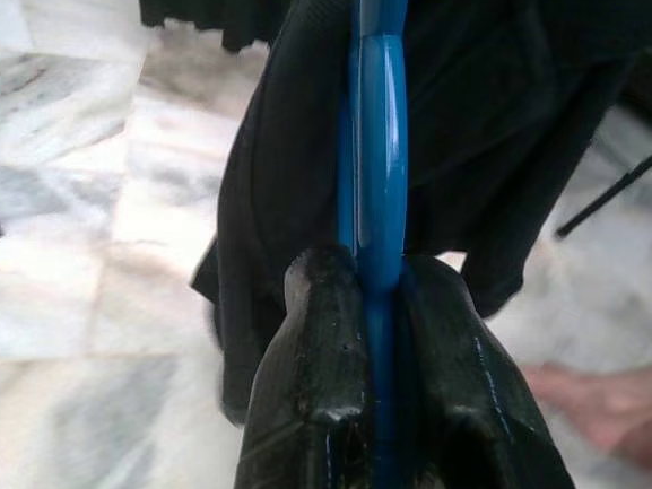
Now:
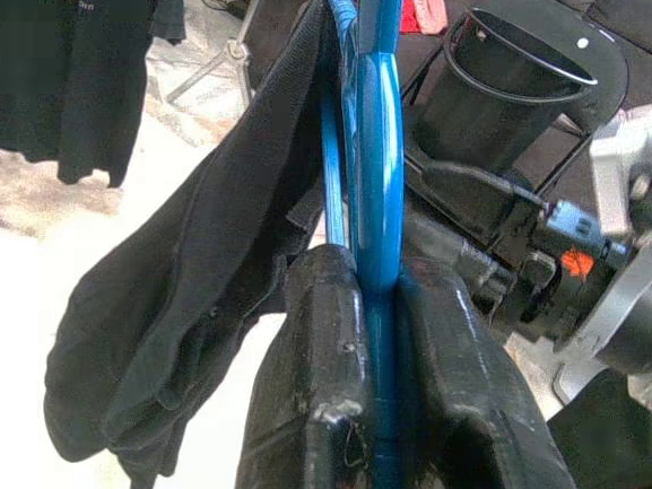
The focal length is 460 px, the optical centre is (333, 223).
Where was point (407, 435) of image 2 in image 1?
on the gripper
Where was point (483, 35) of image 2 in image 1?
out of view
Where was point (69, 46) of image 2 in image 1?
out of view
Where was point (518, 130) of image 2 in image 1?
out of view
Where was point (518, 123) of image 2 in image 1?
out of view
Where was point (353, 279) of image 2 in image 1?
on the gripper
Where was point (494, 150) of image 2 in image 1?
out of view
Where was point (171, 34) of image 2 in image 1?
out of view
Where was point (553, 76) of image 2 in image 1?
out of view
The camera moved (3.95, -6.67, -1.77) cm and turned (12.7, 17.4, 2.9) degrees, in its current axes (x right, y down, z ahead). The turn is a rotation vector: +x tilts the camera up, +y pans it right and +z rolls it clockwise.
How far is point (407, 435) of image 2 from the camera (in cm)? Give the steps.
Same point in image 1: it moves with the camera, so can't triangulate
Depth: about 6.8 cm
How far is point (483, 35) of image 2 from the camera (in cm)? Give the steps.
Same point in image 1: out of view, so can't triangulate
Depth: about 83.1 cm
